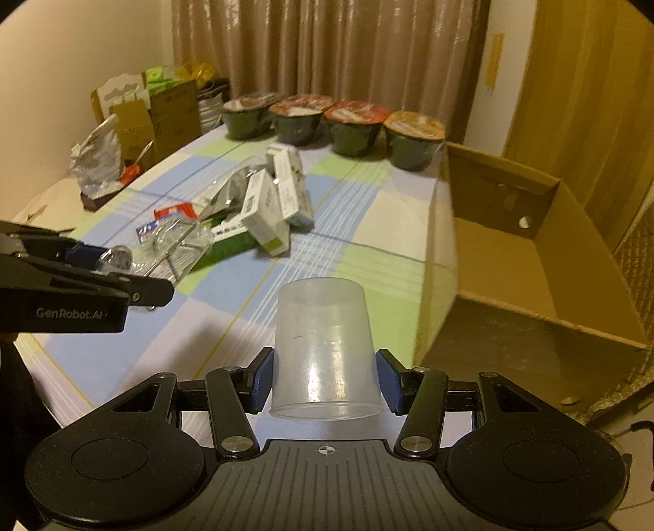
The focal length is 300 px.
Q1. How far is the noodle bowls at (x=352, y=127) from me, looking through this camera?
A1. 55.4 centimetres.

Q2. Please compute the straight-line distance between the wrapped packet at (x=172, y=249) and the cardboard box at (x=531, y=253).
A2. 51.2 centimetres.

Q3. Estimate how far pixel (x=280, y=30) lies from the noodle bowls at (x=352, y=127) in the physical scene.
A3. 123.7 centimetres.

Q4. Is the wrapped packet at (x=172, y=249) in front of the tablecloth at (x=368, y=266), as seen from the camera? Return a boolean.
A4. True

Q5. I want to know how far the tablecloth at (x=368, y=266) is from pixel (x=103, y=189).
A5. 112.2 centimetres.

